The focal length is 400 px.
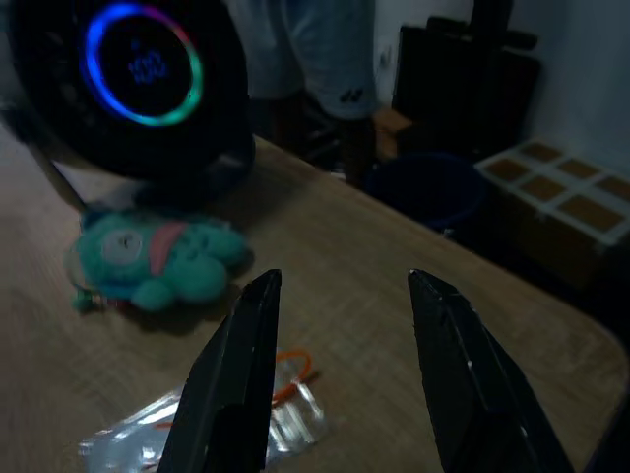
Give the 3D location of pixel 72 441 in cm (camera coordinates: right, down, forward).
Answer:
(-12.8, 10.7, 20.6)

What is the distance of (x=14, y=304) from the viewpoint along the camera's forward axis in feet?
0.901

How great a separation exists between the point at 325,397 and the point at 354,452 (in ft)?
0.104

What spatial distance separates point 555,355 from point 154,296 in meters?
0.239

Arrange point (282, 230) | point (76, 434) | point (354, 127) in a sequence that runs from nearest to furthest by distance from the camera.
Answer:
point (76, 434) → point (282, 230) → point (354, 127)

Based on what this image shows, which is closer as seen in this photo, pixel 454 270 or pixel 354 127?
pixel 454 270

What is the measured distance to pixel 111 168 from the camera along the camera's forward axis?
0.818 feet

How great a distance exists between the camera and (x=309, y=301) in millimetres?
263

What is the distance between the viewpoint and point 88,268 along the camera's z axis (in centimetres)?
24.0

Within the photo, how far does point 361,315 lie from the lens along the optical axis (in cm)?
25.2

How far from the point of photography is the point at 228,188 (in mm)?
349

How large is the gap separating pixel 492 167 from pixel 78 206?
3.111 ft

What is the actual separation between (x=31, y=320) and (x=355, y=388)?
219 mm

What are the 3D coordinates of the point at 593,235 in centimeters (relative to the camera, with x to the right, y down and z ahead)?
(57.6, -0.4, 82.0)

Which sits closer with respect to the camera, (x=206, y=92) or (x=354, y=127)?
(x=206, y=92)

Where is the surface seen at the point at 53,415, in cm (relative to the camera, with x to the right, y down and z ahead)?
(-14.5, 9.8, 21.7)

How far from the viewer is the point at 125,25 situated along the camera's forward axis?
24.7cm

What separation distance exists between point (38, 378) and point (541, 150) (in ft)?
3.728

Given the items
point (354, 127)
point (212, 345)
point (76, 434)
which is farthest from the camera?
point (354, 127)

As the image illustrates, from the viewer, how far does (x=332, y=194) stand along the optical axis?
1.107 ft

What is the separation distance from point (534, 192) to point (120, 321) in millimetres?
927

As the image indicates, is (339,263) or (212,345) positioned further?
(339,263)

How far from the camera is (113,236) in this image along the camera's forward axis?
0.246m
